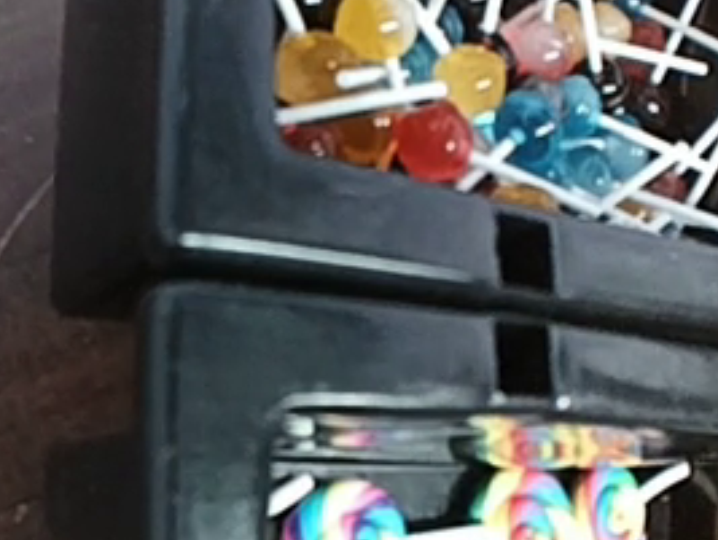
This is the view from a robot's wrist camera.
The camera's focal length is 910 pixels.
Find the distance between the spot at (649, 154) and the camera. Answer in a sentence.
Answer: The spot at (649, 154) sits about 0.195 metres away.
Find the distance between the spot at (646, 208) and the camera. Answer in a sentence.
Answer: The spot at (646, 208) sits about 0.190 metres away.
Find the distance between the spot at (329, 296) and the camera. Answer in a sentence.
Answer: The spot at (329, 296) sits about 0.074 metres away.
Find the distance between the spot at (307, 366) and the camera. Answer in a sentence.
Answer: The spot at (307, 366) sits about 0.071 metres away.
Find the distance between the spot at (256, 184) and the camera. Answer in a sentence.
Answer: The spot at (256, 184) sits about 0.071 metres away.
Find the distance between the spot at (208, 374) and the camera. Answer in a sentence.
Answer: The spot at (208, 374) sits about 0.066 metres away.
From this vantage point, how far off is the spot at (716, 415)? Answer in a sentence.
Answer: The camera is 0.097 metres from the spot at (716, 415).
